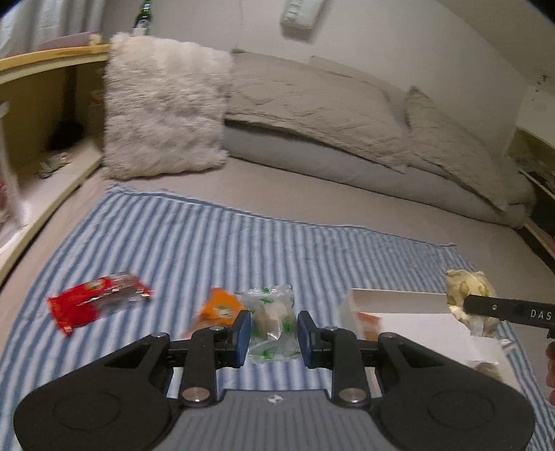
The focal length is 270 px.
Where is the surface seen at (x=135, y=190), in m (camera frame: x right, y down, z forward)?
(-0.303, -0.082, 0.505)

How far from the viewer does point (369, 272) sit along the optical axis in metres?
0.513

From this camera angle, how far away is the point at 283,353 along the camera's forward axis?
12.6 centimetres

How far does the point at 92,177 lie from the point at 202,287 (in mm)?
426

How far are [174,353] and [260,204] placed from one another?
0.575 meters

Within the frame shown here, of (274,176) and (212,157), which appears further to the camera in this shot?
(274,176)

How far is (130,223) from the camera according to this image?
40.5cm

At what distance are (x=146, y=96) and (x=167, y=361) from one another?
60.2 centimetres

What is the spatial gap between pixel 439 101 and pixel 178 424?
159.4cm

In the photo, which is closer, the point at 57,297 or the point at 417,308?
the point at 57,297

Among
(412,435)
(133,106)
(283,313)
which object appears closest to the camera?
(412,435)

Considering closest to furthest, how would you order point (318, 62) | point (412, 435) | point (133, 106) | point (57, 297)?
point (412, 435) < point (57, 297) < point (133, 106) < point (318, 62)

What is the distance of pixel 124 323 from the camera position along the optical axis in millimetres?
275

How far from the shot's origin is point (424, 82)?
107.3 centimetres

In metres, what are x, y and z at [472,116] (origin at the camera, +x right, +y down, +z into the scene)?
(1.149, -0.691, 1.161)

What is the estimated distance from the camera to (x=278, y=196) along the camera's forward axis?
71.0 centimetres

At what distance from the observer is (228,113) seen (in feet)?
2.503

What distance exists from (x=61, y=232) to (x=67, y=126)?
0.550 meters

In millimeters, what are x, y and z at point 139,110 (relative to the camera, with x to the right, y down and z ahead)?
(-309, -271, 505)

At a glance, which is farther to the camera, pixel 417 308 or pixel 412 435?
pixel 417 308

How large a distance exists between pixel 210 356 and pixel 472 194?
54.03 inches

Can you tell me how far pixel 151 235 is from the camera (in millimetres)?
409

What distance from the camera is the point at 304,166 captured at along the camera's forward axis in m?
0.885
